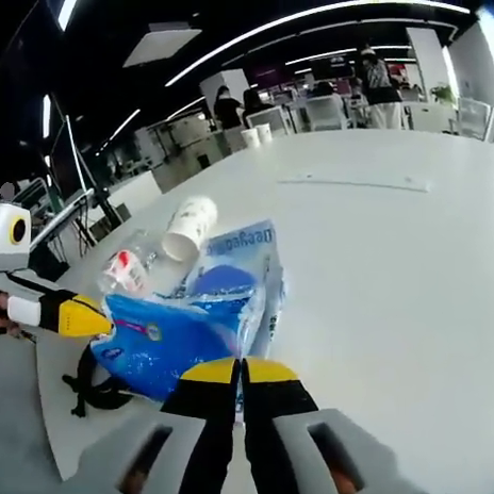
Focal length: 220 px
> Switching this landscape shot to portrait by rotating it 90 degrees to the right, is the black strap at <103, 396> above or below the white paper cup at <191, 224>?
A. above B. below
A
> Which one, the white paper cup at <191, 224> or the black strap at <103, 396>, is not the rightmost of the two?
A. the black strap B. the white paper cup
A
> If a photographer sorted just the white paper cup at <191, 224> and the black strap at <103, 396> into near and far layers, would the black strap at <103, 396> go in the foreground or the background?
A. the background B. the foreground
B
